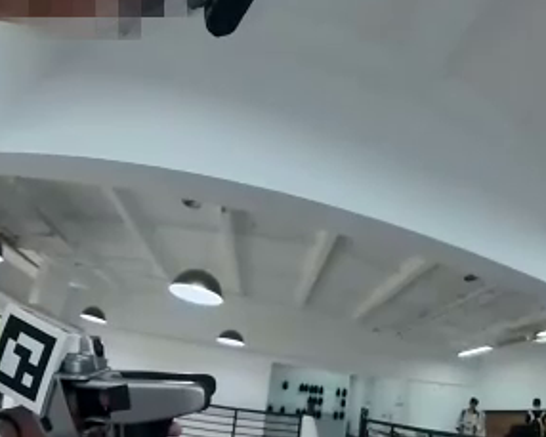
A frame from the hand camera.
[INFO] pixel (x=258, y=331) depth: 666 centimetres.
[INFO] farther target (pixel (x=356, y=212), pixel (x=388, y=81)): Pixel (x=388, y=81).
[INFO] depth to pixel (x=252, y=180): 144 centimetres.
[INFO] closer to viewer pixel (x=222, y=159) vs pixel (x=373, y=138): Pixel (x=222, y=159).
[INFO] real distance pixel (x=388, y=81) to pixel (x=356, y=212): 141 centimetres.
